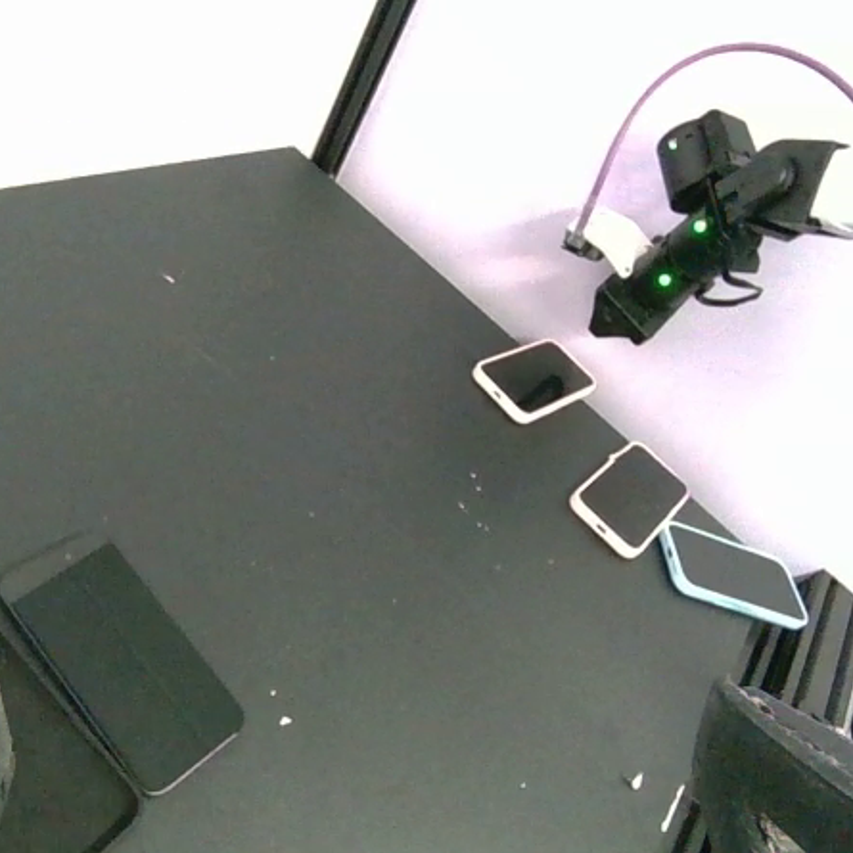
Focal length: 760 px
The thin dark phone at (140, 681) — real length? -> The estimate for the length of the thin dark phone at (140, 681) is 0.148 m.
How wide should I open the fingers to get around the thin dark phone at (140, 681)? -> The thin dark phone at (140, 681) has a width of 0.068 m.
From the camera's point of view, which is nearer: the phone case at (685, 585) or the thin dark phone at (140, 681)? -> The phone case at (685, 585) and the thin dark phone at (140, 681) differ in depth, and the closer of them is the thin dark phone.
